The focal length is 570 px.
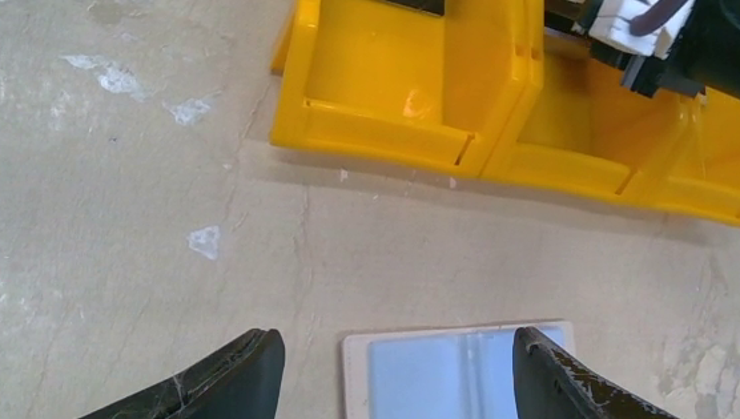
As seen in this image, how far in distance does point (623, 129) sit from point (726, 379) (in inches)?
8.44

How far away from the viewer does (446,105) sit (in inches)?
14.11

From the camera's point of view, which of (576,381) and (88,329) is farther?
(88,329)

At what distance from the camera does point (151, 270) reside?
287 mm

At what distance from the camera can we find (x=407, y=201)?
344 millimetres

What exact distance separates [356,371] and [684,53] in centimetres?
22.8

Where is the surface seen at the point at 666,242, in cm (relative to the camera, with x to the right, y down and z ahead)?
(22.5, 2.5, 41.4)

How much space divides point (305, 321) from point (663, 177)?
24.3 cm

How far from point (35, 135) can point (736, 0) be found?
12.69 inches

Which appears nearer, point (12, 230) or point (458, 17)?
point (12, 230)

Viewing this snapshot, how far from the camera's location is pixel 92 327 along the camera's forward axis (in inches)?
10.74

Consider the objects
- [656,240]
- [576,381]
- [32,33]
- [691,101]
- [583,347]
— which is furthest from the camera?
[656,240]

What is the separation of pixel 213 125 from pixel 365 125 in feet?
0.267

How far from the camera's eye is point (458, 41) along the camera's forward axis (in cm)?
35.5

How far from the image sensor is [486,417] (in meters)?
0.325

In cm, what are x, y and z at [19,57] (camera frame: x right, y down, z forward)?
(-16.4, -7.1, 28.8)

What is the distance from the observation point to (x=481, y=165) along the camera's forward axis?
1.061ft

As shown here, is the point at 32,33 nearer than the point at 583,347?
Yes

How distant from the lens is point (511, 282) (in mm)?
357

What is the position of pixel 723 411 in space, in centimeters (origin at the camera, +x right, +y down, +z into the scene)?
(26.8, 15.3, 39.9)

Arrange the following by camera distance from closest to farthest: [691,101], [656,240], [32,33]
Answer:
[32,33] < [691,101] < [656,240]

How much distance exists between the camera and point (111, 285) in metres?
0.279

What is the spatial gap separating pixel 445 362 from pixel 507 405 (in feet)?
0.160
